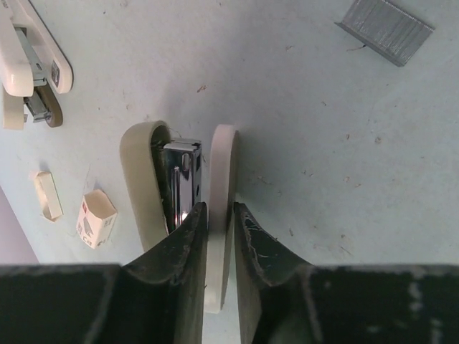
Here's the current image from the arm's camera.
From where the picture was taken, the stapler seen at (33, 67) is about 23.8 centimeters away.
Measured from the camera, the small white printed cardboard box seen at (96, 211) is 26.1 centimeters away.
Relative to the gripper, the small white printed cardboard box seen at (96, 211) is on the left.
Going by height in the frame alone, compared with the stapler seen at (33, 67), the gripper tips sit lower.
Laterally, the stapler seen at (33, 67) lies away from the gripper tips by 14.6 centimeters left.
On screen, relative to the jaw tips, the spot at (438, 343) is lower.
